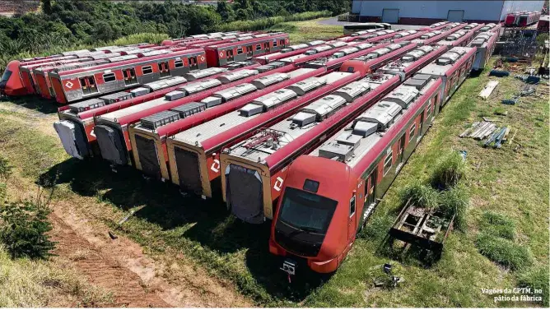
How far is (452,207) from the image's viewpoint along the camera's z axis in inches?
518

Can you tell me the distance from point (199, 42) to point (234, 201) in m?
32.6

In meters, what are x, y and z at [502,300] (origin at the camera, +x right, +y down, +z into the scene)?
(6.90, 4.42, 9.98)

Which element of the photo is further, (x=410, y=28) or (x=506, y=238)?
(x=410, y=28)

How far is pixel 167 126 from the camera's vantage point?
49.0 feet

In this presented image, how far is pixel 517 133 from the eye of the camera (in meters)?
20.8

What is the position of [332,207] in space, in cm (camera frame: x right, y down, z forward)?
(177, 163, 1016)

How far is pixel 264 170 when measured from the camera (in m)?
11.5

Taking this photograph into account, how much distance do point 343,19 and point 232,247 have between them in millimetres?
71918

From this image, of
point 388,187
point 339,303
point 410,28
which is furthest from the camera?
point 410,28

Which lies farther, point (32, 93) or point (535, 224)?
point (32, 93)

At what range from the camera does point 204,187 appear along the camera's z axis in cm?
1410

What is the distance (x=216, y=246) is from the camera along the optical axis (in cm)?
1257

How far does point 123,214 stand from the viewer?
14773 mm

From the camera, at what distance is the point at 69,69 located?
88.8ft

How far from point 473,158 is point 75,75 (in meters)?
28.3

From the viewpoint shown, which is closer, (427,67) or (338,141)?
(338,141)

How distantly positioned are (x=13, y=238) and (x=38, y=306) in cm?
331

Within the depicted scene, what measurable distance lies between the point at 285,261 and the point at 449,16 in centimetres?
6398

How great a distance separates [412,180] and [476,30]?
4078 cm

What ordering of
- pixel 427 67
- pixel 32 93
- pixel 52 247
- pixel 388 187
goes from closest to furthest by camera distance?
pixel 52 247 → pixel 388 187 → pixel 427 67 → pixel 32 93

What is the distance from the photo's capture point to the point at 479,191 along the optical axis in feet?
50.5

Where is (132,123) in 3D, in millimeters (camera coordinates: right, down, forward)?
(-7038, -1541, 16219)
